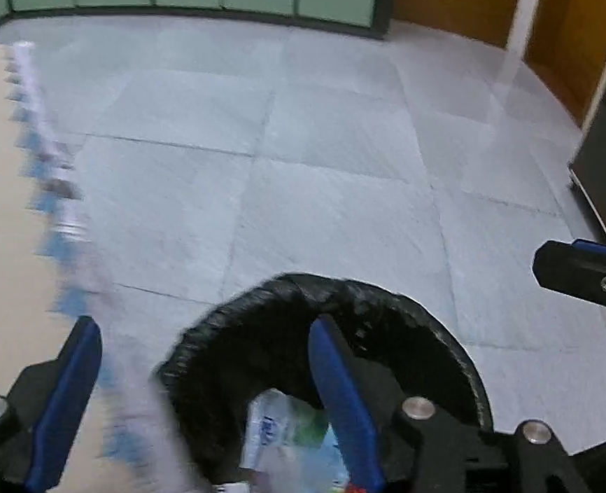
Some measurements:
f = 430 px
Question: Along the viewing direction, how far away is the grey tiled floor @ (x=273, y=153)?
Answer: The camera is 1.164 m from the grey tiled floor @ (x=273, y=153).

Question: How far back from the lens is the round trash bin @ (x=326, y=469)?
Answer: Roughly 0.483 m.

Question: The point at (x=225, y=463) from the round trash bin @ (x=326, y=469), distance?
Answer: Around 0.123 m, point to point.

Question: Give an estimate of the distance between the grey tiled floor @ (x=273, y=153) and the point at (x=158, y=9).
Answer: They're about 1.381 m apart.

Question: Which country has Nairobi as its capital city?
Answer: Kenya

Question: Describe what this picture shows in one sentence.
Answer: A gripper with black and blue fingers is held above a black-lined bin with some wrappers in it, beside a beige surface with a blue-and-white patterned edge, on a grey tiled floor.

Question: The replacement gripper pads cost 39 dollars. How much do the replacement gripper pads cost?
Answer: 39 dollars

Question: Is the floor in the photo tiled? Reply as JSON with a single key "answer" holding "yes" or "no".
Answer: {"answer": "yes"}

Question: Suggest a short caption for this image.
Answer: Gripper over a lined trash bin

